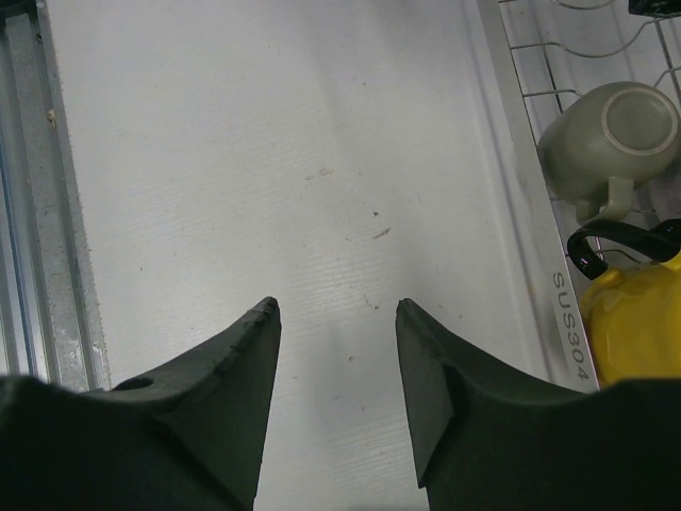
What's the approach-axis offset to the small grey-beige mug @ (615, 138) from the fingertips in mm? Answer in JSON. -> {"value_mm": 110}
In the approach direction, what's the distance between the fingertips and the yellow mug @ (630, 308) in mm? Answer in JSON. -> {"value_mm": 32}
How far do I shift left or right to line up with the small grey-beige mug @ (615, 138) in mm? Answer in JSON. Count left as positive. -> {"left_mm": -149}
